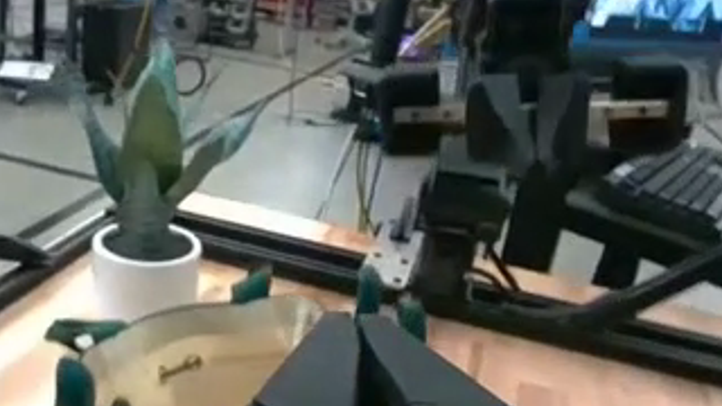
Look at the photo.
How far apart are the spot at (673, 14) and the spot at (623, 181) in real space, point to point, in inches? 13.8 inches
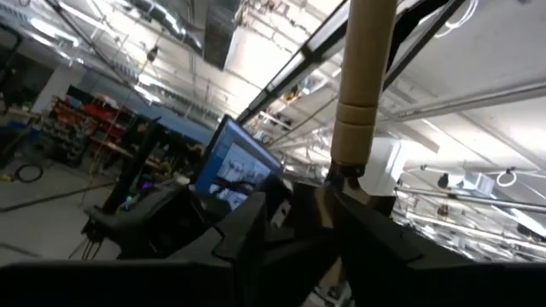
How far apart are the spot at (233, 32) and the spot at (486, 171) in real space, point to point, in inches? 147.2 inches
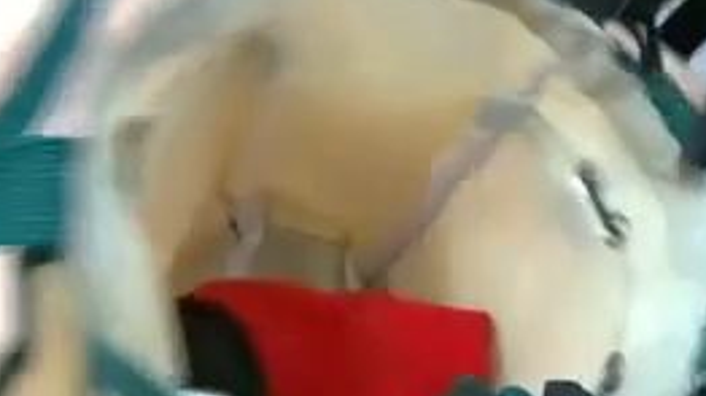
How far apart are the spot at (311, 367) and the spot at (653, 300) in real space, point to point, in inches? 3.7 inches
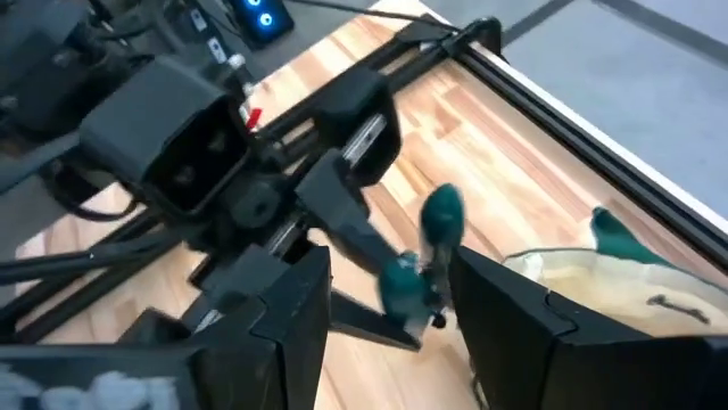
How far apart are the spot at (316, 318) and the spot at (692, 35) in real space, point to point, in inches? 73.6 inches
